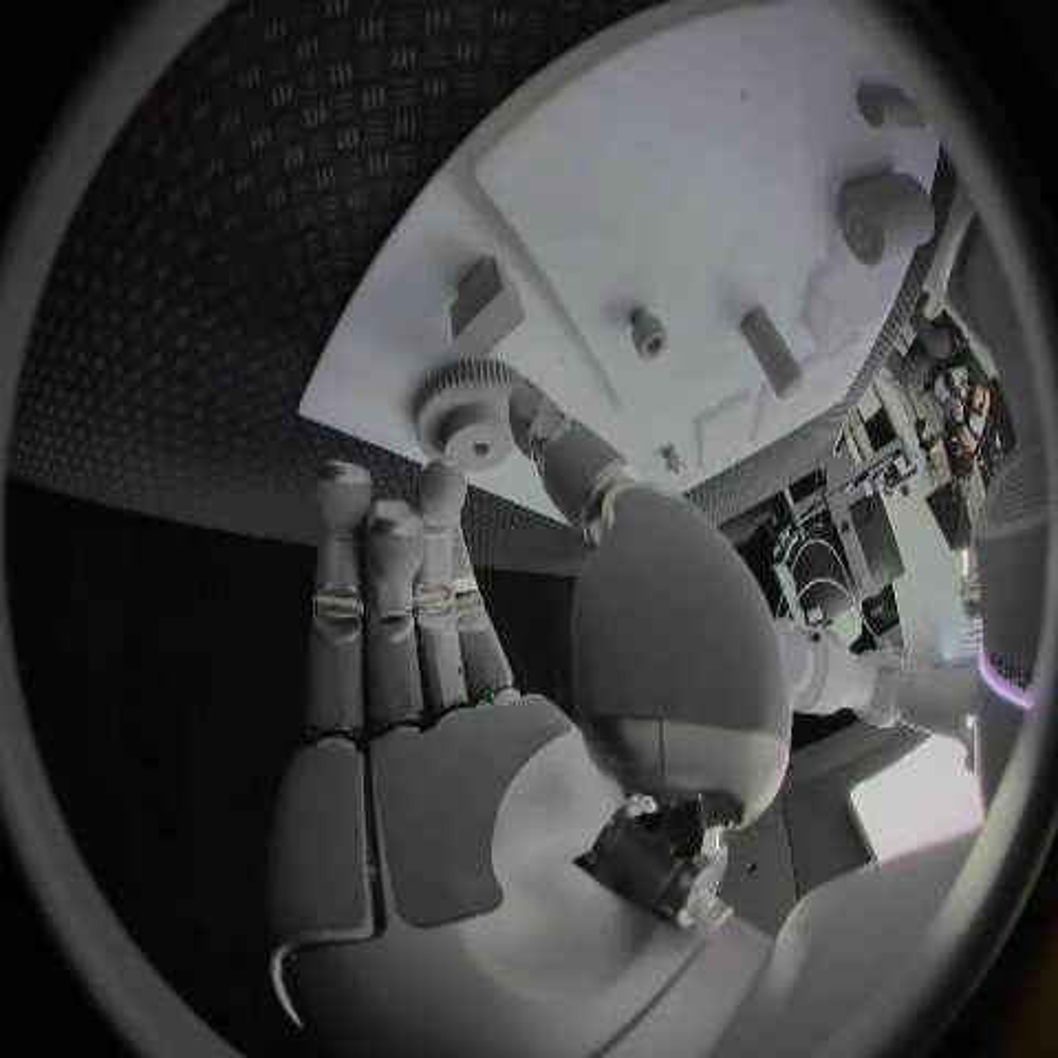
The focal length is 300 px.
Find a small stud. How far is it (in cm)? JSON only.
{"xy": [644, 331], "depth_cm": 9.6}
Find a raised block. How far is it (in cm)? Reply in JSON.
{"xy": [488, 298], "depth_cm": 7.6}
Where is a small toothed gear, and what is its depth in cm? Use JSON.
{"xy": [463, 411], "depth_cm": 12.7}
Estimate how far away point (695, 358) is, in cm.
13.5
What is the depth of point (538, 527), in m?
0.34
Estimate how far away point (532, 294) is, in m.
0.10
